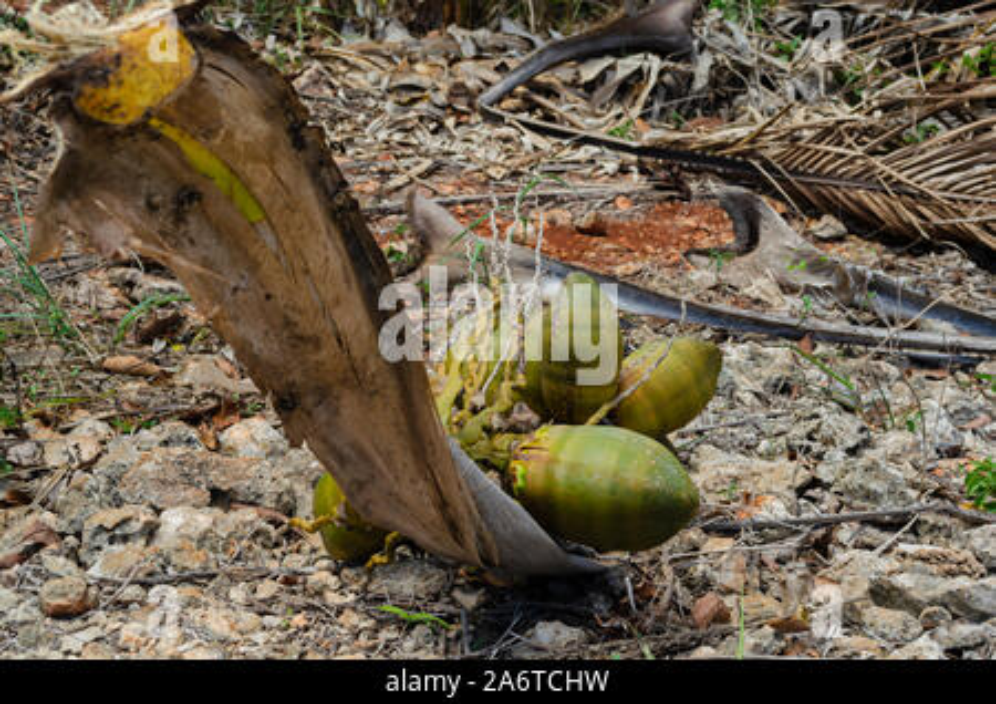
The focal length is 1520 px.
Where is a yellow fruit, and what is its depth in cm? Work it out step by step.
Position in the image: (667, 386)
Opposite edges: (620, 426), (716, 346)
Size in the image = sqrt((716 - 620)**2 + (426 - 346)**2) = 125 px
Physical size ~ 17.5 cm
Depth = focal length * physical size / size in the image = 1520 * 17.5 / 125 = 212.8 cm
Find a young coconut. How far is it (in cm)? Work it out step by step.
Position in the image: (603, 485)
Opposite edges: (510, 463), (696, 510)
Size in the image = sqrt((696 - 510)**2 + (510 - 463)**2) = 192 px
Physical size ~ 24.7 cm
Depth = focal length * physical size / size in the image = 1520 * 24.7 / 192 = 195.5 cm
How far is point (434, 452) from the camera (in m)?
1.927
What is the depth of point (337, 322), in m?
1.822
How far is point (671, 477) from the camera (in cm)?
194.7
